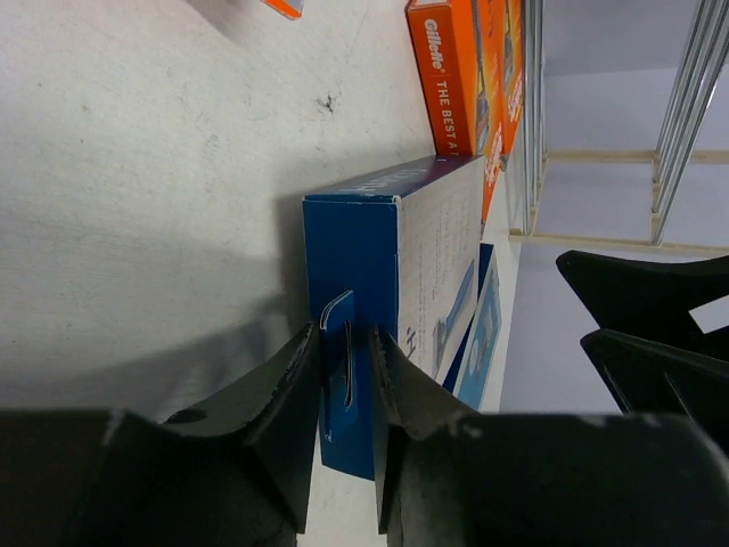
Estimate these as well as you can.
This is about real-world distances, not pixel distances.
Straight-line distance, point <538, 99> to point <354, 90>: 471 millimeters.
Seen from the camera, point <152, 360> lies at a depth of 119 millimeters.
Relative to point <354, 90>, point <538, 99> is further back by 381 millimeters.
The range from the camera to point <486, 354> is 403 millimeters.
For point <607, 263> versus point <95, 491>, closer to the camera is point <95, 491>.
Measured from the camera, point <122, 45> is 101 millimeters away.
